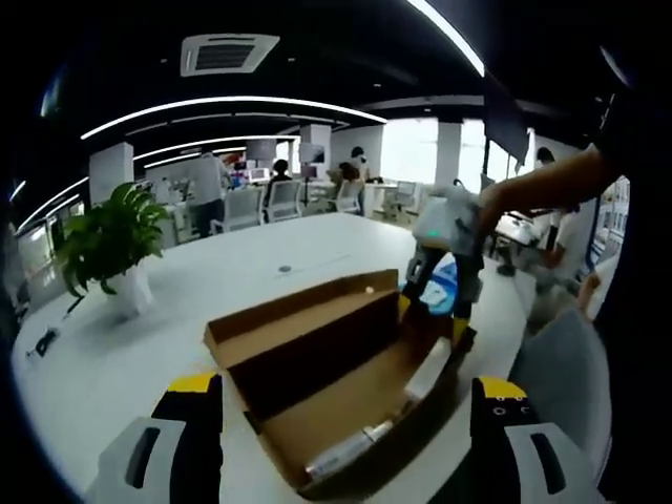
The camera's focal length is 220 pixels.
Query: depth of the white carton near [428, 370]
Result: 24.4 centimeters
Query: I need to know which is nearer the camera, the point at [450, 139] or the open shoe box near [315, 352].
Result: the open shoe box near [315, 352]
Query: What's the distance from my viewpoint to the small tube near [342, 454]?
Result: 17.6 centimeters
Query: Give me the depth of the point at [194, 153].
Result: 487.0 centimeters
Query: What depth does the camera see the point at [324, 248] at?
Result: 79.3 centimeters
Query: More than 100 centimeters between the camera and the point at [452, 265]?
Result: no
